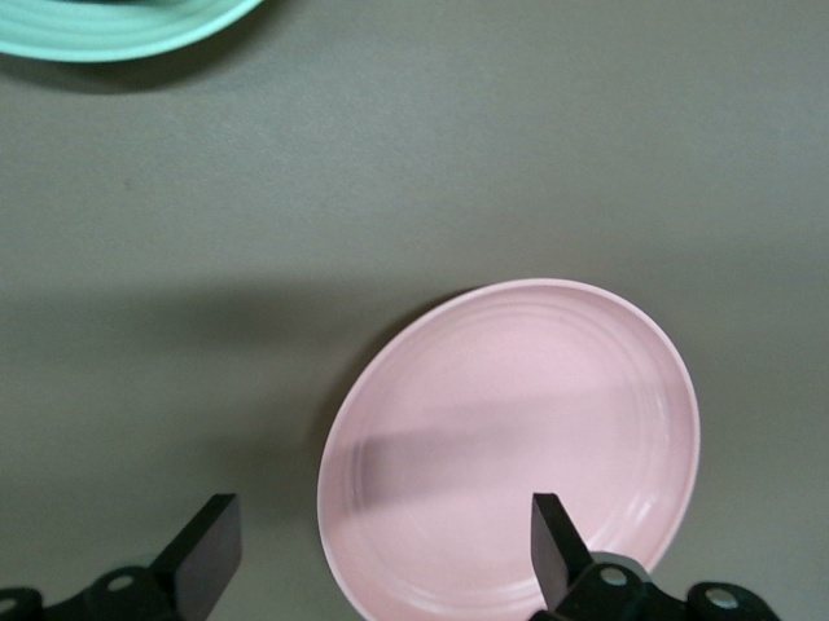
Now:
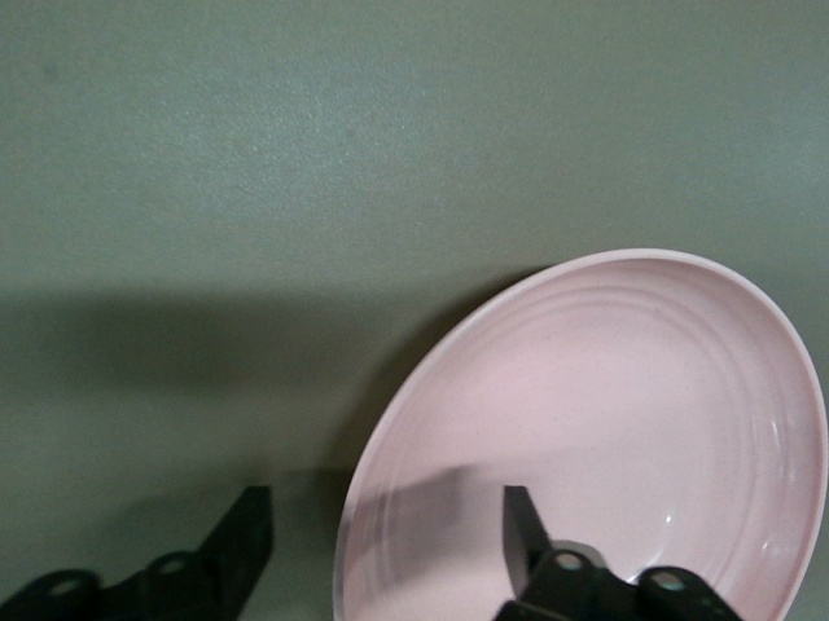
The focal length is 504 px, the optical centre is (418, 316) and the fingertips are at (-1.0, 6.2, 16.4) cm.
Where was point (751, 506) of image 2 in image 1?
[648, 462]
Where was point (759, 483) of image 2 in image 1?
[653, 446]
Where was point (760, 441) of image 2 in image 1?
[652, 414]
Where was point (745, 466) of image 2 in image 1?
[642, 432]
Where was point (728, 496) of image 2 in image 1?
[630, 454]
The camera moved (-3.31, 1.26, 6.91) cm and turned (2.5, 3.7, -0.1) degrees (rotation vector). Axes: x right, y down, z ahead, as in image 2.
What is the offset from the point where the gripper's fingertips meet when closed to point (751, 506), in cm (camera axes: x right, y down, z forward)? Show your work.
Match in image 1: (648, 462)
Lens distortion: small
With the camera's turn undone = (648, 462) rotated by (-2.5, -3.7, 0.1) degrees = (612, 482)
Shift in x = 612 − 751 = -139 px
Pixels from centre = 612 − 418 = 194 px
Depth = (focal length × move right − pixels from centre × move ahead) / shift = (504 × (-3.31) − 194 × 6.91) / (-139) = (-1668.24 − 1340.54) / (-139) = -3008.78 / (-139) = 21.6 cm
Right of the camera ≈ 14.4 cm
Down from the camera ≈ 8.3 cm
Offset = (right, down, depth) − fingertips = (14.4, 8.3, 21.6) − (-1.0, 6.2, 16.4) = (15.4, 2.1, 5.2) cm
Would closing now pinch that exact spot? no
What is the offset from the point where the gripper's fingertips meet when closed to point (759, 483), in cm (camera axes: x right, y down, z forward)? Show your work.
Match in image 1: (653, 446)
Lens distortion: small
With the camera's turn undone = (653, 446) rotated by (-2.5, -3.7, 0.1) degrees = (617, 466)
Shift in x = 617 − 759 = -142 px
Pixels from centre = 617 − 418 = 199 px
Depth = (focal length × move right − pixels from centre × move ahead) / shift = (504 × (-3.31) − 199 × 6.91) / (-142) = (-1668.24 − 1375.09) / (-142) = -3043.33 / (-142) = 21.4 cm
Right of the camera ≈ 14.6 cm
Down from the camera ≈ 7.2 cm
Offset = (right, down, depth) − fingertips = (14.6, 7.2, 21.4) − (-1.0, 6.2, 16.4) = (15.6, 1.0, 5.0) cm
Would closing now pinch that exact spot? no
